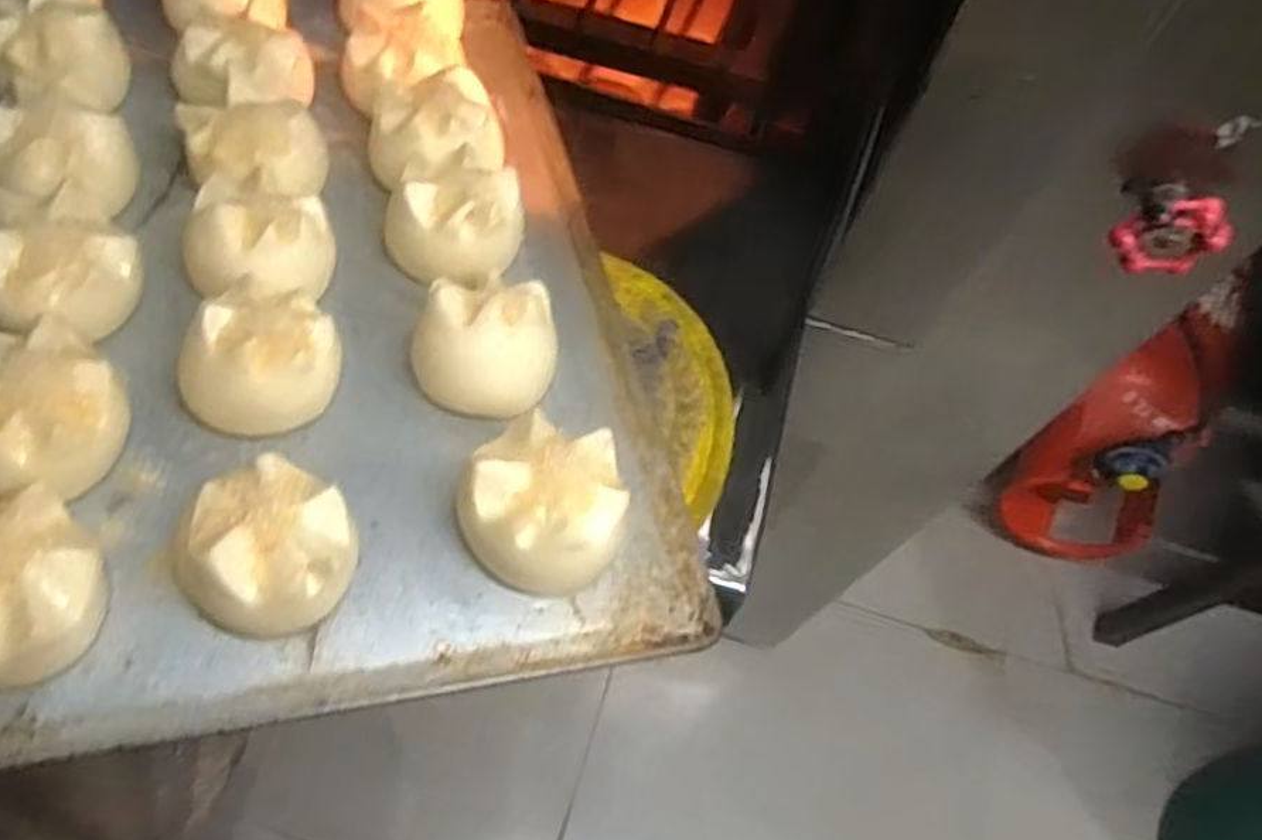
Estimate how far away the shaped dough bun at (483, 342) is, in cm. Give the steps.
Opposite edges: (409, 350), (557, 350)
Real size: about 6.6 cm
Apparent size = 557 - 409 = 148 px
Focal length: about 910 px
Distance from the camera = focal length * real size / apparent size = 910 * 6.6 / 148 = 40.6 cm
